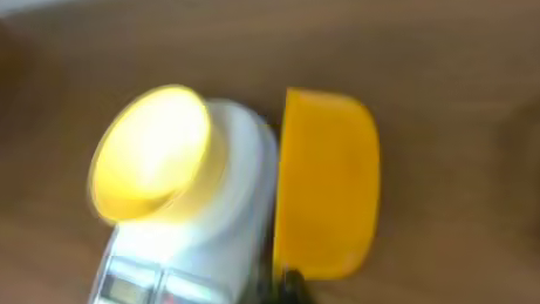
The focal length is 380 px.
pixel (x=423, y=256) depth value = 10.3 in
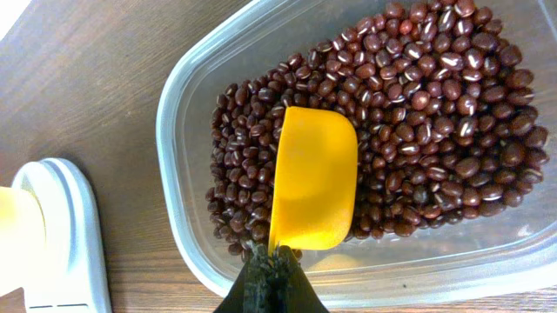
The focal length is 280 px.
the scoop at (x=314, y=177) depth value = 4.3 in
